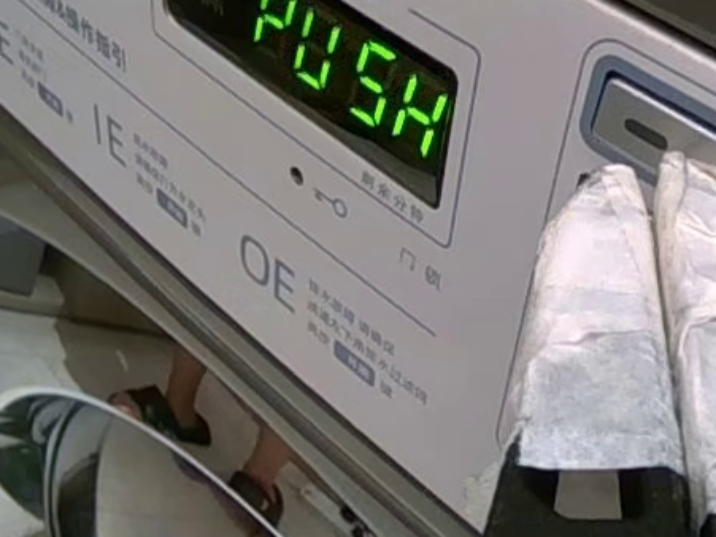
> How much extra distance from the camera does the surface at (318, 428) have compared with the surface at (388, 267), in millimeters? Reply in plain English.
Something like 37 mm.
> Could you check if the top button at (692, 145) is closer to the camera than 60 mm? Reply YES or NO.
NO
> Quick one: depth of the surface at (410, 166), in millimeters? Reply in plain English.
Depth: 163 mm.
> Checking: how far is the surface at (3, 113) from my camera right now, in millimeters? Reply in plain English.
282 mm from the camera.
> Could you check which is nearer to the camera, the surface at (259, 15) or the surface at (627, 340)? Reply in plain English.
The nearer one is the surface at (627, 340).
